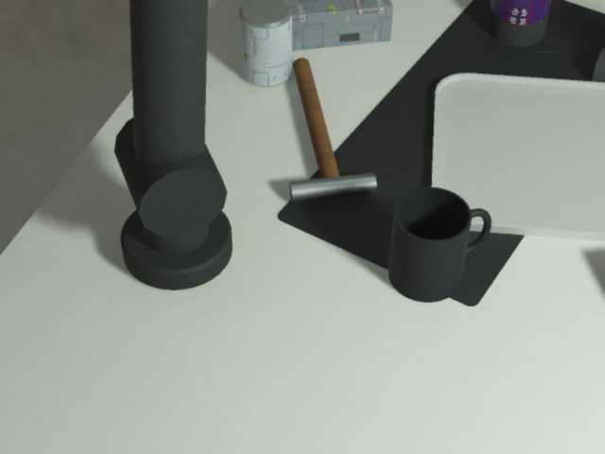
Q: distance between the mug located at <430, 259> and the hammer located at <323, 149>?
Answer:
0.9 ft.
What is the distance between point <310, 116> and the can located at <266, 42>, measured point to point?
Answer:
0.4 ft.
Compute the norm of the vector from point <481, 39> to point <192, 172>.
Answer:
2.1 ft.
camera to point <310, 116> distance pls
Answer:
5.1 ft.
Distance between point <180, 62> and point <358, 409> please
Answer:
1.4 ft.
